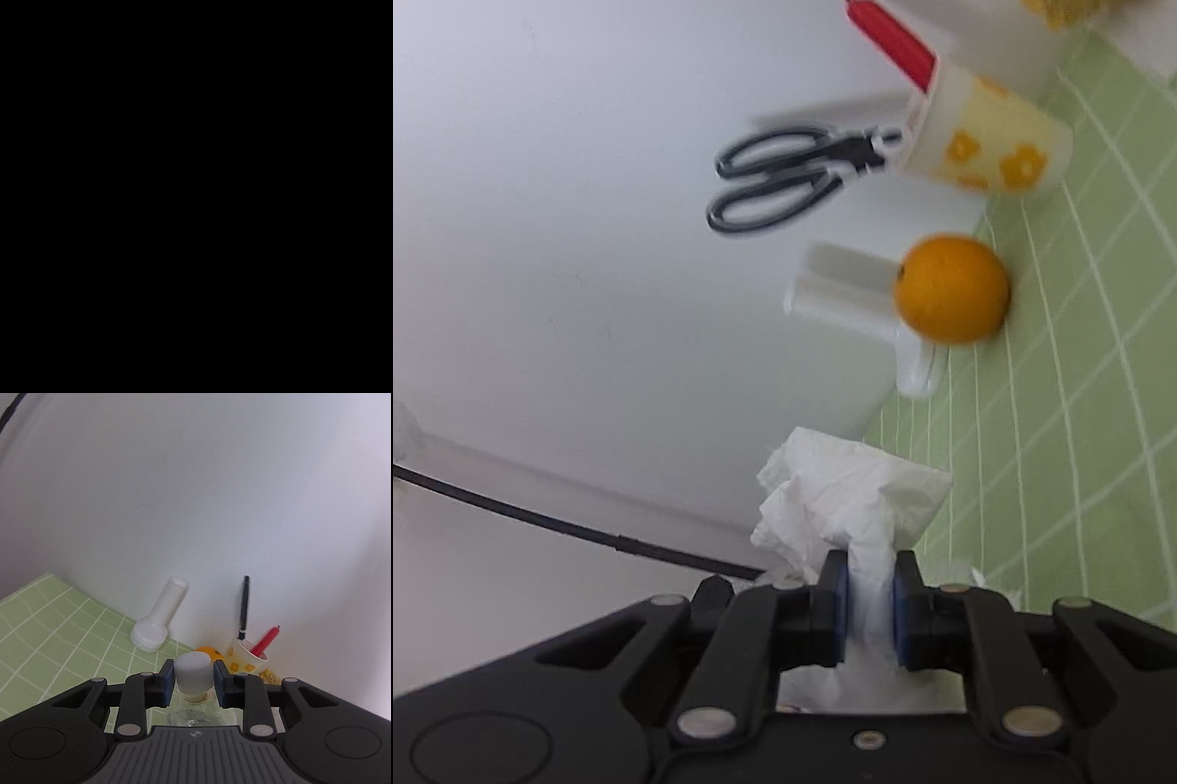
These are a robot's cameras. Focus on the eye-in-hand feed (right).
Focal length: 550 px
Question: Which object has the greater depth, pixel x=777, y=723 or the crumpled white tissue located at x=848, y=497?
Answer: The crumpled white tissue located at x=848, y=497

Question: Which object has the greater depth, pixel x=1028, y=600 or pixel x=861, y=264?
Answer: Pixel x=861, y=264

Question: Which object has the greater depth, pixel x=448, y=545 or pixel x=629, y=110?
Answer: Pixel x=448, y=545

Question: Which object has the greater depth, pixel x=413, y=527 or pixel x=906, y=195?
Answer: Pixel x=413, y=527

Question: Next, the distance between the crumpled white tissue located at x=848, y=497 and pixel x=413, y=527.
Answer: 83.7 cm

